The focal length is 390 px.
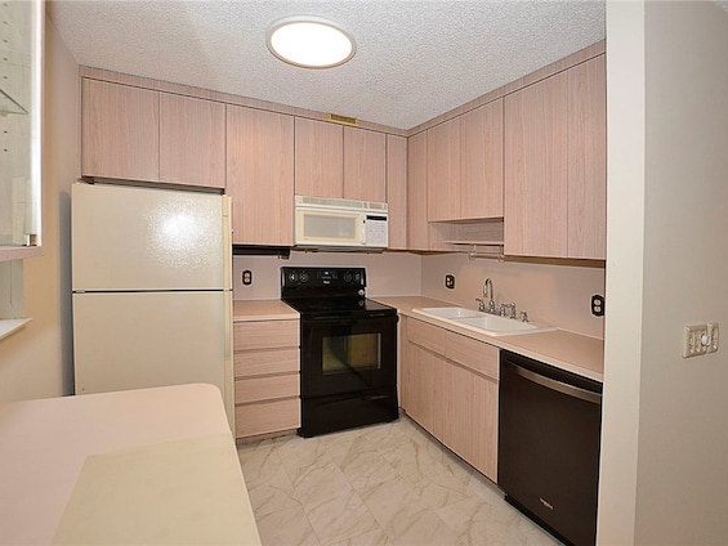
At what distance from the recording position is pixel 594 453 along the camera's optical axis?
1.62m

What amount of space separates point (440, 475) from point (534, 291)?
132 centimetres

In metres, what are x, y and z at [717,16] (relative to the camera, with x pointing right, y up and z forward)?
(1.31, 0.95, 1.50)

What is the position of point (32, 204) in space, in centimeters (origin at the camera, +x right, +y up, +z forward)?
(-95, 20, 111)

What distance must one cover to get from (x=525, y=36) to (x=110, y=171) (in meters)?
2.33

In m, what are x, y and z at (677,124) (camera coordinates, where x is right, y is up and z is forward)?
(1.05, 0.50, 1.36)

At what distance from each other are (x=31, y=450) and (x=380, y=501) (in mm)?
1668

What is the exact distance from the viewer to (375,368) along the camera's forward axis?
298 cm

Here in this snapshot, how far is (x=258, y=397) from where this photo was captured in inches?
103

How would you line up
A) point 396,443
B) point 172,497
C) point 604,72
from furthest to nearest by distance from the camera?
point 396,443 → point 604,72 → point 172,497

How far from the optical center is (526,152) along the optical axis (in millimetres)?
2218

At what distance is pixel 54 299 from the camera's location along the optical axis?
6.12 ft

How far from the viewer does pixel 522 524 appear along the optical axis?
195cm

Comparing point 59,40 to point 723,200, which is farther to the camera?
point 59,40

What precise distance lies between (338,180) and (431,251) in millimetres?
979

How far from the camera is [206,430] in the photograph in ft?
3.49

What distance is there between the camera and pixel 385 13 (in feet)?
5.39

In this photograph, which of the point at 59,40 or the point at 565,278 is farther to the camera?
the point at 565,278

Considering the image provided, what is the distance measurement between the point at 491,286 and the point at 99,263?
2.54m

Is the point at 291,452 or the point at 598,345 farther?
the point at 291,452

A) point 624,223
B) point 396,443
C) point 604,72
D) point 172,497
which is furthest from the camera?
point 396,443

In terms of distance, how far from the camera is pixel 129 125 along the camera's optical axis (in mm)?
2316

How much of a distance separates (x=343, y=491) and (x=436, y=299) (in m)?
1.90
